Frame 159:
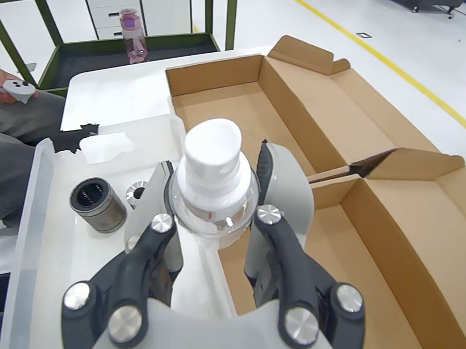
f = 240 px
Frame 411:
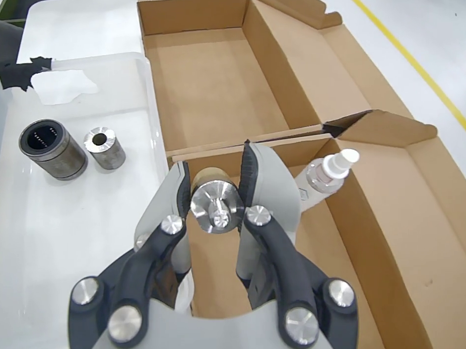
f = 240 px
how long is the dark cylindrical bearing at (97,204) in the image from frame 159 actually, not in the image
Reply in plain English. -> End to end, the dark cylindrical bearing at (97,204) in the image from frame 159 spans about 81 mm.
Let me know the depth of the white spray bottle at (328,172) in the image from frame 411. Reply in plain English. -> The z-distance from the camera to the white spray bottle at (328,172) in the image from frame 411 is 222 mm.
